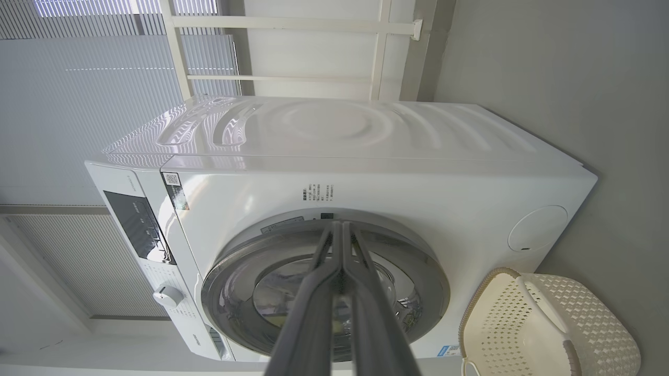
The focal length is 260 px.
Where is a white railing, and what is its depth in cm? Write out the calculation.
Position in the image: (379, 26)
Edge pixels: (170, 49), (384, 49)
Apparent size = 384 - 170 = 214 px
True size ~ 78.8 cm
Depth = focal length * true size / apparent size = 260 * 78.8 / 214 = 95.7 cm
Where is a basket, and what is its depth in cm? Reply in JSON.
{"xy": [509, 340], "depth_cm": 54.6}
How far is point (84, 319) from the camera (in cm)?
168.3
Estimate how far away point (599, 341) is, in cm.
31.0
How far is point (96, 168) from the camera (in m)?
0.372
